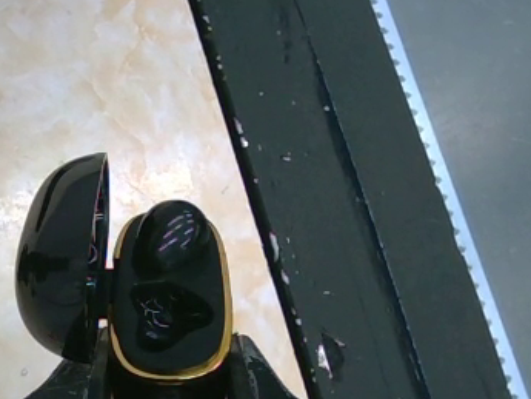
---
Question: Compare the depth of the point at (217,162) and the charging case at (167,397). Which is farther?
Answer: the point at (217,162)

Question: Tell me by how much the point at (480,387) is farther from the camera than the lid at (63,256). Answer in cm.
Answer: The gap is 26.1 cm.

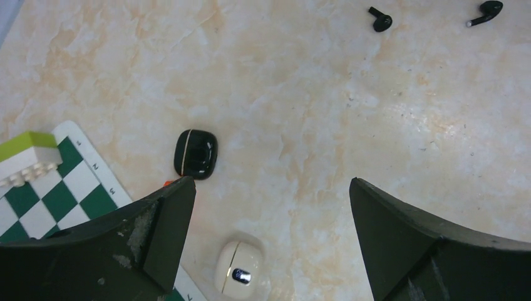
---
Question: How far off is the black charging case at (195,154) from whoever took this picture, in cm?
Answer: 28.1 cm or so.

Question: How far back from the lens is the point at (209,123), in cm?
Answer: It's roughly 30.6 cm from the lens.

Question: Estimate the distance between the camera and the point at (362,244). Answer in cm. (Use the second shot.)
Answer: 12.7 cm, roughly.

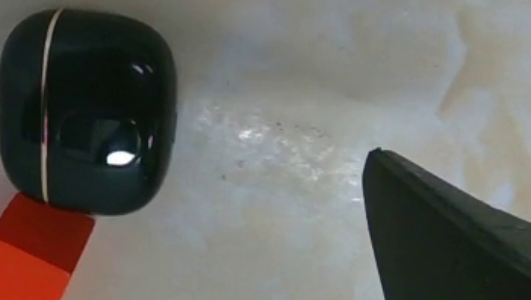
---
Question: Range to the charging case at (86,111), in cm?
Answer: Maybe 15.0 cm.

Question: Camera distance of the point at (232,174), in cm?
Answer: Somewhere near 18.3 cm.

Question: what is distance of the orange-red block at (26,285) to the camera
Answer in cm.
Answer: Approximately 17.2 cm.

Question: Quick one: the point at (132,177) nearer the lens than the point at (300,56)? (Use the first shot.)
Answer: Yes.

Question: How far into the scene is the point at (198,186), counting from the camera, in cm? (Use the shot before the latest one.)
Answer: Estimated at 30.1 cm.

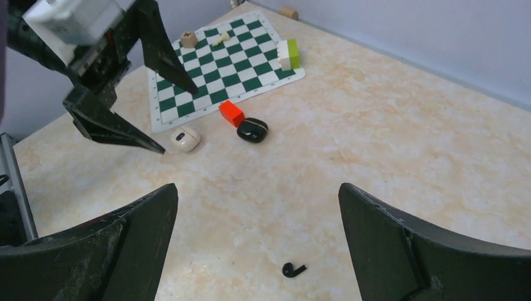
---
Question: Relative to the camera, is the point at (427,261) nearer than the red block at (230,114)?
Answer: Yes.

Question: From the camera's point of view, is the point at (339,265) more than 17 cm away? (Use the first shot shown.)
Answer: Yes.

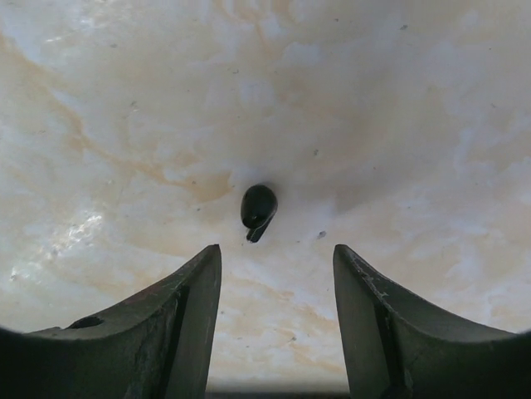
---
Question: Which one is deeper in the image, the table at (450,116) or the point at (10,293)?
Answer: The point at (10,293) sits farther back.

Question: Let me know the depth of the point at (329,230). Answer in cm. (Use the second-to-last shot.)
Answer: About 37.0 cm from the camera.

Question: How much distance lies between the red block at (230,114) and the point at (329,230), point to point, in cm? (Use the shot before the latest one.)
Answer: 26.9 cm

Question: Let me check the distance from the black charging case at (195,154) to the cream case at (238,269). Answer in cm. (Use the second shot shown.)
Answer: About 12.3 cm, straight-line.

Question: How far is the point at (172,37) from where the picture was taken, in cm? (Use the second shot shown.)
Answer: Around 32.1 cm.

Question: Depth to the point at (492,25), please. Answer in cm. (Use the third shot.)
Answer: Approximately 16.2 cm.

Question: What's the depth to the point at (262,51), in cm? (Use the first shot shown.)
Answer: Close to 39.3 cm.

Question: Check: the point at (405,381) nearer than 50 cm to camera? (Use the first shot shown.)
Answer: Yes.

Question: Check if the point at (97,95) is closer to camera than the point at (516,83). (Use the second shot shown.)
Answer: No.

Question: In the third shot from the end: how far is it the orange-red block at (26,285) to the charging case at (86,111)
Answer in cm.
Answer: It's about 5.5 cm.

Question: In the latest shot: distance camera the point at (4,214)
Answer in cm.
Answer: 16.2 cm from the camera.

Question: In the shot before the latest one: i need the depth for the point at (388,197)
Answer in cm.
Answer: Roughly 38.2 cm from the viewpoint.

